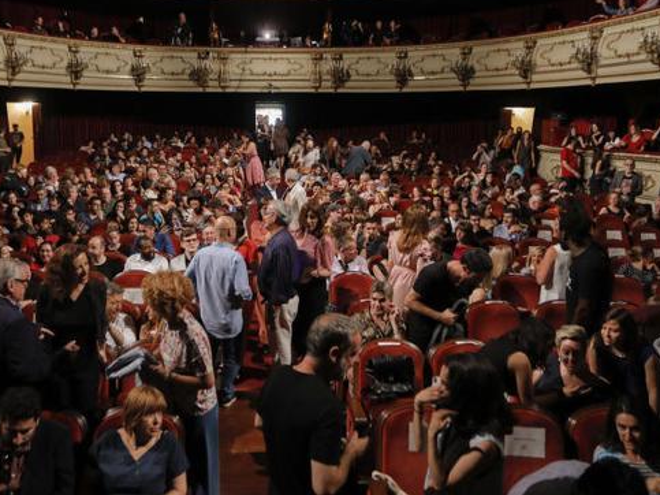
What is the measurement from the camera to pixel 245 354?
5714mm

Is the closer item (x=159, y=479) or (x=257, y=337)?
(x=159, y=479)

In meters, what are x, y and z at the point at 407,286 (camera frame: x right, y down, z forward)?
(0.55, 0.28, 4.32)

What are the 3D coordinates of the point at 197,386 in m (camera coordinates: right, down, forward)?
(-0.66, 0.68, 2.83)

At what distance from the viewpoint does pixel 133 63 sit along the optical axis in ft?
49.1

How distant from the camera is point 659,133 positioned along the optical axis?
1051cm

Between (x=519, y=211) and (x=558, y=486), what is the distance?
6.13m

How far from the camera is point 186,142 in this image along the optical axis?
15.9 m

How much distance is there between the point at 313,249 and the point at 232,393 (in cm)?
134

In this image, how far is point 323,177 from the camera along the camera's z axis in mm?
12100

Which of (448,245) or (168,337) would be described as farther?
(448,245)

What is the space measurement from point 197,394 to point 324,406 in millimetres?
1165

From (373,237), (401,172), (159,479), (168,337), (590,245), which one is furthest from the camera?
(401,172)

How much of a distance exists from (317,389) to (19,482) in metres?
1.43

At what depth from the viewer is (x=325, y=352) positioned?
206cm

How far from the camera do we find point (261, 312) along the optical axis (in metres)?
5.79

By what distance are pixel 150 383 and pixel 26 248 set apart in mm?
4121

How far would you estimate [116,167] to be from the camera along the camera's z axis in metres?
11.5

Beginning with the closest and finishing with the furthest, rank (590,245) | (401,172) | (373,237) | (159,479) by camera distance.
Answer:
(159,479), (590,245), (373,237), (401,172)

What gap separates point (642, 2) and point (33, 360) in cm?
1349

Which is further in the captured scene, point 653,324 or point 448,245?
point 448,245

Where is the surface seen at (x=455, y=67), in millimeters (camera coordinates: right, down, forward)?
(3202, -4663, 15161)

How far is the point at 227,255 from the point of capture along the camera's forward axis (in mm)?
3902
